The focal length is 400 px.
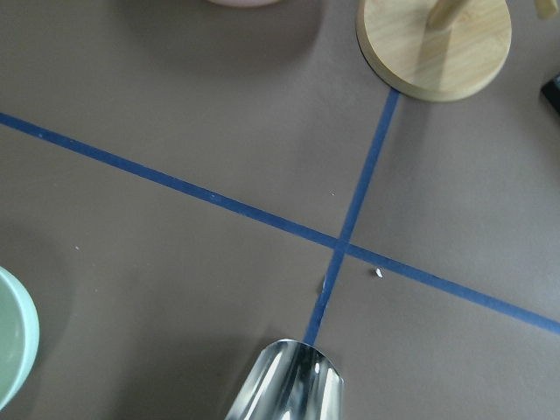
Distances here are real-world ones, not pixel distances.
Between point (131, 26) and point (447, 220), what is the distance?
1.139ft

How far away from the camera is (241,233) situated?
0.36 m

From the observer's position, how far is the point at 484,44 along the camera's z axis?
0.39 m

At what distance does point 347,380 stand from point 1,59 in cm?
42.6

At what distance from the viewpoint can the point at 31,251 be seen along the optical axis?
13.70 inches

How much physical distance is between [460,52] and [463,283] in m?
0.21

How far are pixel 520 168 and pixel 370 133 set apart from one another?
146mm

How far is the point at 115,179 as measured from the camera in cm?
36.1

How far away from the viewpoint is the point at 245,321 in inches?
13.68

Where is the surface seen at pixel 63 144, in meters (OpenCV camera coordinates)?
(-0.196, -0.057, 0.363)

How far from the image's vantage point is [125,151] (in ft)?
1.20

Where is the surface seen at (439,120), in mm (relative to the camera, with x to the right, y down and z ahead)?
(151, -84, 385)

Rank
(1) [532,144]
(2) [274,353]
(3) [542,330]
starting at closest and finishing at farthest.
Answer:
(2) [274,353], (3) [542,330], (1) [532,144]

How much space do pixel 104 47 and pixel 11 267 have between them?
0.21 metres

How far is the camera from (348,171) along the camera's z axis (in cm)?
37.3

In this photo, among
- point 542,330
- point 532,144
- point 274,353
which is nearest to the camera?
point 274,353

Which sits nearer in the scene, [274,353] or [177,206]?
[274,353]

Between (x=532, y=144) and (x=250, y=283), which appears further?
(x=532, y=144)

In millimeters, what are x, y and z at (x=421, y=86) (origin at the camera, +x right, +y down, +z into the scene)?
(131, -114, 377)

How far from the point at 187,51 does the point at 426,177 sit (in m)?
0.25

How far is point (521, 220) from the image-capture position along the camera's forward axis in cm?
37.4

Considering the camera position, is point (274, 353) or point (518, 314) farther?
point (518, 314)

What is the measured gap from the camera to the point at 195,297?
0.35 meters
